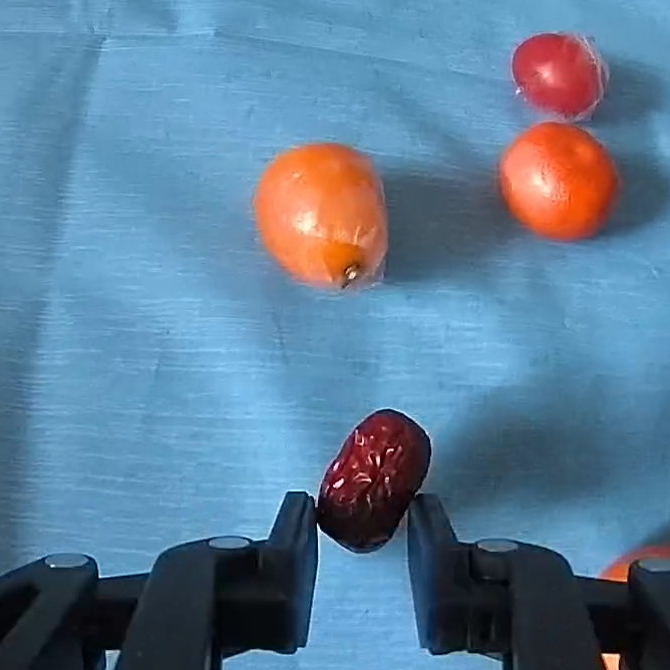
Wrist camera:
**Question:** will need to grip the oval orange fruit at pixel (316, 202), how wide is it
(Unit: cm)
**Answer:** Around 3.5 cm, I'd say.

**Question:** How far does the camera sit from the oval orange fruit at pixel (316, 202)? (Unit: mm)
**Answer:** Maybe 189 mm.

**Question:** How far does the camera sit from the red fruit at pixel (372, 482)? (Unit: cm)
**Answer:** I'd estimate 14.4 cm.

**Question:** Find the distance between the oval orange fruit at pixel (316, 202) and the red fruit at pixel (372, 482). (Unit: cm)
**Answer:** It's about 7.8 cm.

